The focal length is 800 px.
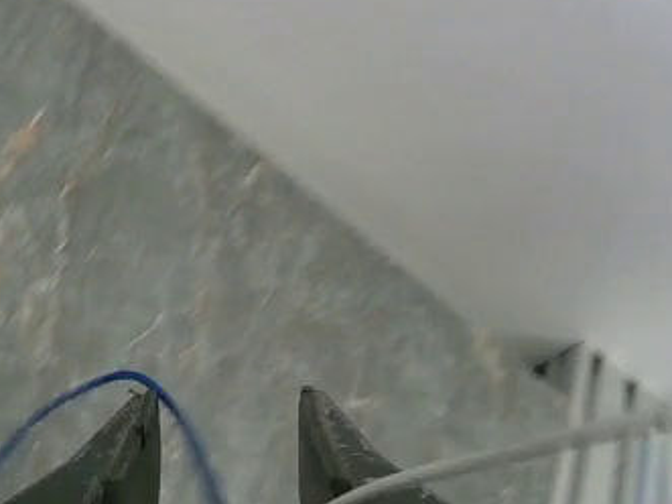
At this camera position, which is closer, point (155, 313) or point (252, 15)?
point (155, 313)

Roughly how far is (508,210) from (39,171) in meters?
0.274

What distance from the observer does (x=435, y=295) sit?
0.480m

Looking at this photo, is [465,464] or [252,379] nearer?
[252,379]

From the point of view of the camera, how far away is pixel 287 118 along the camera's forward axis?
480 millimetres

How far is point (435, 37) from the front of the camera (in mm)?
447

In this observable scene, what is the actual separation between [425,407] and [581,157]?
16.4 cm

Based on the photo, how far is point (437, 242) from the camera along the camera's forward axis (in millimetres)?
509

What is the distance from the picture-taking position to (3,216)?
1.113ft

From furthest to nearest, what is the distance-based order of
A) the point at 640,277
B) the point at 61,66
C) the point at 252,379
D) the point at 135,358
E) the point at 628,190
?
1. the point at 640,277
2. the point at 628,190
3. the point at 61,66
4. the point at 252,379
5. the point at 135,358

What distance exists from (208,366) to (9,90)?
0.554 ft

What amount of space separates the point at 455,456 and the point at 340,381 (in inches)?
2.90

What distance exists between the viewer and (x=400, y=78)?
46.6cm

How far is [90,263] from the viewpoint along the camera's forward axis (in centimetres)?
35.2

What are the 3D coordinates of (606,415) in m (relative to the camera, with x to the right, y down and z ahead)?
(0.165, 0.102, 0.507)

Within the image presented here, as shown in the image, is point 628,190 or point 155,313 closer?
point 155,313

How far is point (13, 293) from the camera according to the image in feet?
1.053

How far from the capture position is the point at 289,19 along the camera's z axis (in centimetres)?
46.4

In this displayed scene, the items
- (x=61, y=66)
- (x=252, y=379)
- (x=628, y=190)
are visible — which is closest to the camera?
(x=252, y=379)

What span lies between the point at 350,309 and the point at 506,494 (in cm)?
12.6

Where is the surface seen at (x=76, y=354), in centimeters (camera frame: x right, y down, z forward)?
(-10.9, 4.3, 32.2)

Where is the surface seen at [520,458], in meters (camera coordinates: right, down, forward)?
(0.100, 0.113, 0.442)

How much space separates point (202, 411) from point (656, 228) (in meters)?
0.283
